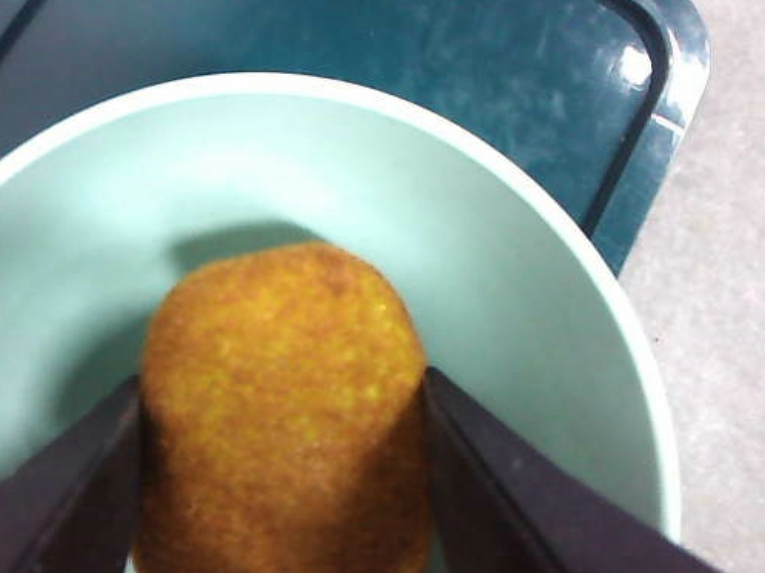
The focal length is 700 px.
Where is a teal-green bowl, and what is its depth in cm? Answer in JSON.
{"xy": [16, 301], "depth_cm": 12.5}
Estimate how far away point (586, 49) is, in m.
0.18
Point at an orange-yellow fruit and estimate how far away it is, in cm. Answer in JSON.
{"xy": [283, 410], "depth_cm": 10.2}
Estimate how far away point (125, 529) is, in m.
0.10
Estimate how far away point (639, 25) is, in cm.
17.8
